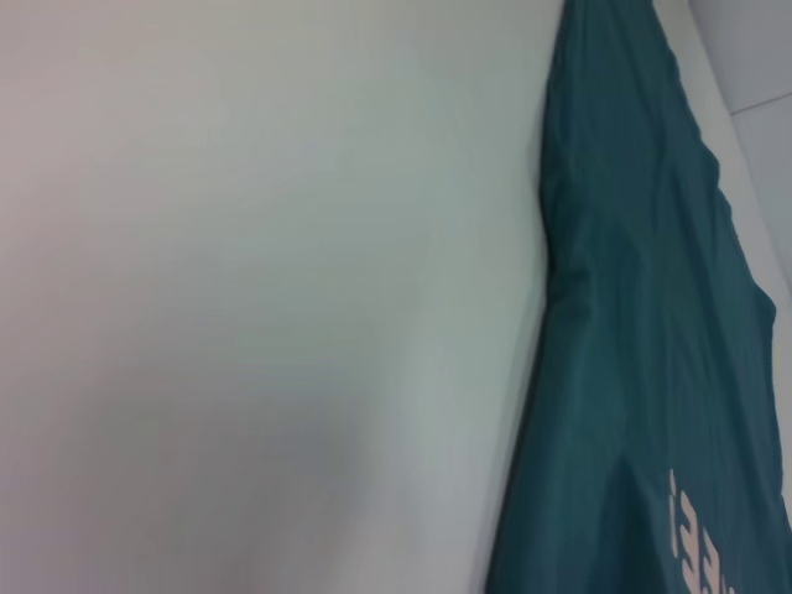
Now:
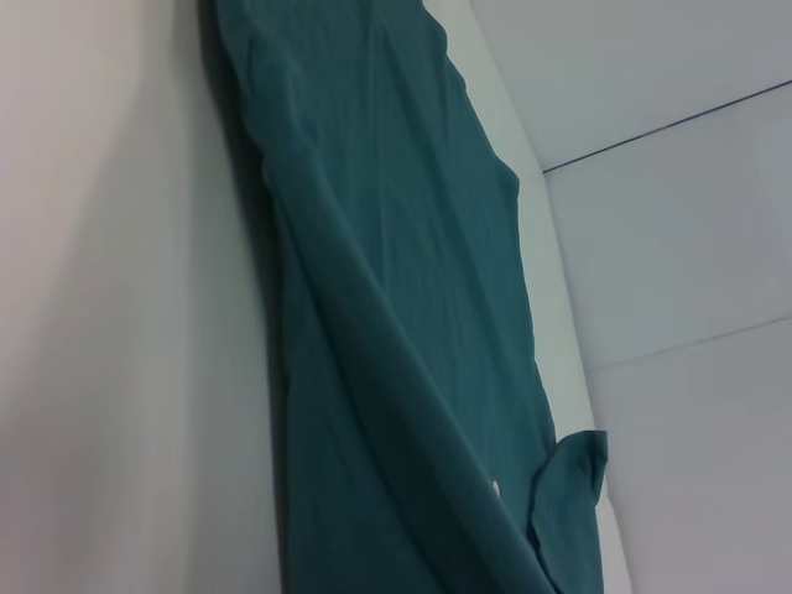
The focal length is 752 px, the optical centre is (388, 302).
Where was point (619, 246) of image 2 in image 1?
out of view
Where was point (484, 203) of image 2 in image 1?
[743, 328]
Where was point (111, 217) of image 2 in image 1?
[514, 315]
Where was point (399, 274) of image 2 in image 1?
[678, 387]
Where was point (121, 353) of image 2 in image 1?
[517, 421]
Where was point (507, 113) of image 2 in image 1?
[762, 239]
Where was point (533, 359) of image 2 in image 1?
[781, 494]
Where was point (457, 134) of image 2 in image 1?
[723, 259]
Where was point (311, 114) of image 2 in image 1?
[623, 238]
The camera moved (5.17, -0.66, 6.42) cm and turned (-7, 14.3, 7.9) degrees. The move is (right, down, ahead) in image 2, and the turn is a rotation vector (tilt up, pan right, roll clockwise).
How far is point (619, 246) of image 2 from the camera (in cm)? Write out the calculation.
In image 1: out of view, so can't triangulate
Depth ≈ 112.3 cm
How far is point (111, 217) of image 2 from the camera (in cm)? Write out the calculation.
In image 1: (514, 315)
Lens distortion: small
Corrected for the turn = (514, 315) rotated by (7, -14.3, -7.9) degrees = (320, 219)
Parallax in x = 320 - 111 = 209 px
Pixels from centre = 320 - 388 = -68 px
Depth = (focal length · move right - pixels from centre · move ahead) / parallax = (752 · 5.17 - (-68) · 6.42) / 209 = (3887.84 - (-436.56)) / 209 = 4324.4 / 209 = 20.7 cm
